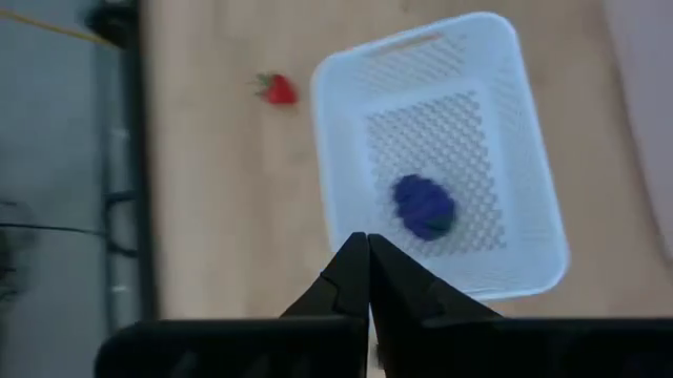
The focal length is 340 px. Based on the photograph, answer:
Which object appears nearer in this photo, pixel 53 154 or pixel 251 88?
pixel 251 88

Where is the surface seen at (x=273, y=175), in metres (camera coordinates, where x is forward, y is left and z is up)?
(0.374, 0.072, 0.018)

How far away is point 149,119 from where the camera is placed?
43.9 centimetres

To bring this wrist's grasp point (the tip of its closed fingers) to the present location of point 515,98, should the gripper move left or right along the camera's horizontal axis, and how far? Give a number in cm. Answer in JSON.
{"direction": "right", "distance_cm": 12.0}

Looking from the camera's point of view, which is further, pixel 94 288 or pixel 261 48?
pixel 94 288

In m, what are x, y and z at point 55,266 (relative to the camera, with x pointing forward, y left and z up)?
(1.638, 1.383, -0.361)

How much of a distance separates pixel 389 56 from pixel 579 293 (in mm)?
248

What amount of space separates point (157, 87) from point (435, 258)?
404 mm

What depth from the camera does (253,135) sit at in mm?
387

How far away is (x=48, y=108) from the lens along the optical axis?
177.6cm

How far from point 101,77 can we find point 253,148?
176.7 centimetres

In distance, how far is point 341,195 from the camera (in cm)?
27.2

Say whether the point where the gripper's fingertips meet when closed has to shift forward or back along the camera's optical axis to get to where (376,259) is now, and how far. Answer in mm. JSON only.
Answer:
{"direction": "back", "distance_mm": 24}

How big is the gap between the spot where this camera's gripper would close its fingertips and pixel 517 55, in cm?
20.2

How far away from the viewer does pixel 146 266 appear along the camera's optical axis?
39.8cm

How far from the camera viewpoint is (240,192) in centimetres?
38.5

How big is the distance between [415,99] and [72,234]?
1904 millimetres

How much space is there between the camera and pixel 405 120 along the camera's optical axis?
0.33 m

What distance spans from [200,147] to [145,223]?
11.3cm

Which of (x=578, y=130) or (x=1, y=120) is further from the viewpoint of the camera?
(x=1, y=120)

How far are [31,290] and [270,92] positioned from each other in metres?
2.05

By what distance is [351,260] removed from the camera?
84 mm

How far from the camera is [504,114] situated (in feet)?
0.95

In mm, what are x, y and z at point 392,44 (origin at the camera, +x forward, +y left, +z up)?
(266, -42, 116)

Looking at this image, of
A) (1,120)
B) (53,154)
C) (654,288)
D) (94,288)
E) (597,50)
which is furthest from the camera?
(1,120)

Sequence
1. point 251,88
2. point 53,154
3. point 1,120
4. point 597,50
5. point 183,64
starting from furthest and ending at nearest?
point 1,120 > point 53,154 > point 183,64 > point 251,88 > point 597,50

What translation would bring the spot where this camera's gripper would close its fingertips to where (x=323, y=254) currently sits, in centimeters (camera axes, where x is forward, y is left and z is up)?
(23.6, 2.6, -4.4)
